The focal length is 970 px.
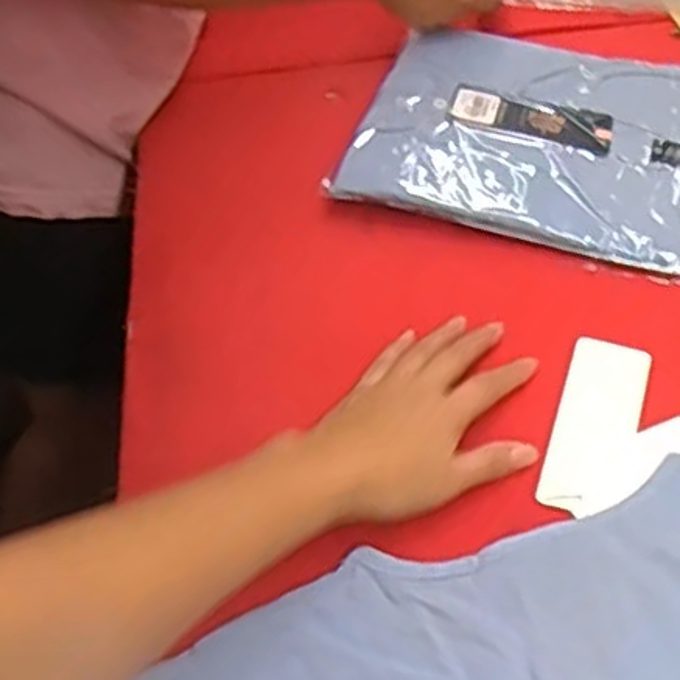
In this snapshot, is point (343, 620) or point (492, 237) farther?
point (492, 237)

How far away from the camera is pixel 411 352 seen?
589mm

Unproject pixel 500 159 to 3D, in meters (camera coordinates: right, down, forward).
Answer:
(0.115, -0.130, 0.684)

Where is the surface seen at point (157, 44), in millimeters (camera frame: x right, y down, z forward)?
(-136, -223, 724)

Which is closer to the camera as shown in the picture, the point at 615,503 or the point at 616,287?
the point at 615,503

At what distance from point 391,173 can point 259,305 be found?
134 millimetres

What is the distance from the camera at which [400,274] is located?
663 millimetres

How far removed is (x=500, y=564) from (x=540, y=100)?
374 millimetres

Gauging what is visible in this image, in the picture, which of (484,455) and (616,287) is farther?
(616,287)

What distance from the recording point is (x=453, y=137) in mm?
695

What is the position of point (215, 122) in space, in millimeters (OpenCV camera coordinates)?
(-94, -165, 730)

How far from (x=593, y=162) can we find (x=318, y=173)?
19.9cm

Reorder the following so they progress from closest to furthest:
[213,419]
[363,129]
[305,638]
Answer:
[305,638] → [213,419] → [363,129]

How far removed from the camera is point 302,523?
1.540ft

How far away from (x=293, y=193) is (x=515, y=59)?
0.746ft

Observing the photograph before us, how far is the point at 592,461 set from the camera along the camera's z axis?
549 millimetres

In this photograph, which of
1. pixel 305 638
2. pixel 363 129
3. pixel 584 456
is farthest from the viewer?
pixel 363 129

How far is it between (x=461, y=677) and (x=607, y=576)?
0.09 metres

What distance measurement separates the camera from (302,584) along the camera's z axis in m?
0.52

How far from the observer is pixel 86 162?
2.519 ft

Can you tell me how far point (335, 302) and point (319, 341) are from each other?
0.03m

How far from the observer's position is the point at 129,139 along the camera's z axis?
2.593ft

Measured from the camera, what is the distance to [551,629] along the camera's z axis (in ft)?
1.61
